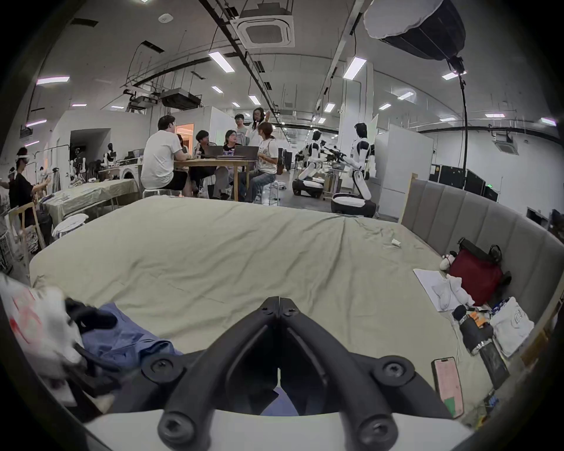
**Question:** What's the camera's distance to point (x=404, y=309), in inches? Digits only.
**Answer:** 12.8

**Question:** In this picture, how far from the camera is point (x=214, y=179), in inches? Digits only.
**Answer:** 109.0

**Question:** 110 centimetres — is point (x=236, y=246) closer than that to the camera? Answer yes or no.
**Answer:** Yes.

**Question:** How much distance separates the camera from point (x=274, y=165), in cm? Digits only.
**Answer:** 232.9

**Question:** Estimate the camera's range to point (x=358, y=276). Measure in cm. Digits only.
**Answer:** 45.7

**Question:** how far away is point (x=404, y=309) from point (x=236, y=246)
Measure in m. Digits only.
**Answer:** 0.549

